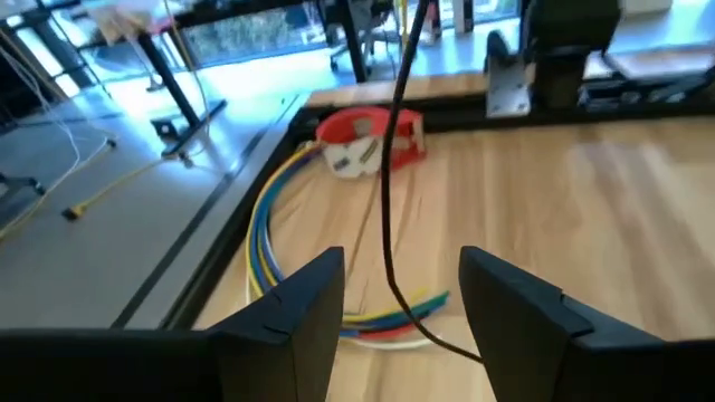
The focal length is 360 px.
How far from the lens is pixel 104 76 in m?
3.897

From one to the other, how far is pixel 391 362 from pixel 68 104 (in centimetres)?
504.3

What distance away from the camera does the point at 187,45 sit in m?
3.459

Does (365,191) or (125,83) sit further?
(125,83)

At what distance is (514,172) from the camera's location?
1.334ft

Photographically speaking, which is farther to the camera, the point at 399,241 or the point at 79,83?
the point at 79,83

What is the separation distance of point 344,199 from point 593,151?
28.9 cm

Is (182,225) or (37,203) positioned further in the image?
(37,203)

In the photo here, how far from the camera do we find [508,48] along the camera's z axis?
0.550m

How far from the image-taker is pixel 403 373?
0.274 metres

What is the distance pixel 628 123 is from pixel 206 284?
0.512m

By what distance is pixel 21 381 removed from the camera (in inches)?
1.43

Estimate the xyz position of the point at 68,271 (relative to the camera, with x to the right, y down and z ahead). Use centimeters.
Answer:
(-151.2, 34.8, 184.9)

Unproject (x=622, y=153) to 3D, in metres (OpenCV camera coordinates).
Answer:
(0.284, -0.055, 0.388)

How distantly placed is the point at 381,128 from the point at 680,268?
1.022ft

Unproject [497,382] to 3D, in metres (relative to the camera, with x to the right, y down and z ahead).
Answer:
(0.030, 0.039, 0.079)

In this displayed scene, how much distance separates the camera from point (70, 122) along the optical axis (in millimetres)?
3653

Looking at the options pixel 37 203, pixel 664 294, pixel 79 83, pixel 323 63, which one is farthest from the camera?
pixel 79 83

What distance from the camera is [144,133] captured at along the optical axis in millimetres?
2997

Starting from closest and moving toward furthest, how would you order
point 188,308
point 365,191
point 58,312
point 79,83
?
point 188,308
point 365,191
point 58,312
point 79,83

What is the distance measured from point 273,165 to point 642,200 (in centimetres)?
42.8

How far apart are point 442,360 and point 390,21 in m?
2.999

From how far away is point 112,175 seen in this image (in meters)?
2.557
